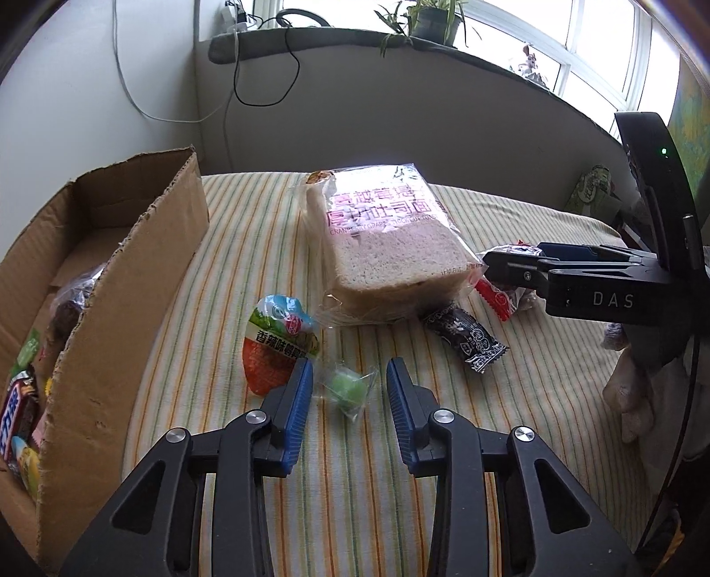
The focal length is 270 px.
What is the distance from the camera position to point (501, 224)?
0.24 meters

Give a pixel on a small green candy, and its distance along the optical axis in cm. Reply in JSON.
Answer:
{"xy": [349, 389], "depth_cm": 11.5}

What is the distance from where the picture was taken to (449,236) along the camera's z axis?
0.479 feet

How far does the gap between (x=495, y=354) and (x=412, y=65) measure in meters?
0.60

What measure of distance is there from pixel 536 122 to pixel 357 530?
2.773 feet

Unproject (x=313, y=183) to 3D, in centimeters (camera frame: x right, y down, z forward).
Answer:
(-2.5, -7.7, 17.5)

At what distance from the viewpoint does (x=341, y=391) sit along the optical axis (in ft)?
0.38

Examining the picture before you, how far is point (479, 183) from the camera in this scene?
2.119 feet

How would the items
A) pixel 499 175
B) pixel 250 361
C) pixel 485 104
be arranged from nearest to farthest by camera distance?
pixel 250 361, pixel 485 104, pixel 499 175

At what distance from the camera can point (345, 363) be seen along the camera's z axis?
0.13 meters

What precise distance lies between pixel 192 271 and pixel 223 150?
546mm

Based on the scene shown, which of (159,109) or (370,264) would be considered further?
(159,109)

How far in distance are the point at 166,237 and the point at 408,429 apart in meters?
0.14

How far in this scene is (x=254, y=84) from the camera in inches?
17.18

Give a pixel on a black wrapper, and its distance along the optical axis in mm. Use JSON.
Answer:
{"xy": [466, 335], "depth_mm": 139}

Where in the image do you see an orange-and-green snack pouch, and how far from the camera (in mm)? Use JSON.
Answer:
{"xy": [278, 342], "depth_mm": 117}

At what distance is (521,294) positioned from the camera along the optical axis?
0.15 m

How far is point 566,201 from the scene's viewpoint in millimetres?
668

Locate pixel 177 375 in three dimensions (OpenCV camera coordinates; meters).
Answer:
(-0.088, 0.041, 0.116)

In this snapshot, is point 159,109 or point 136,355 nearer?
point 136,355
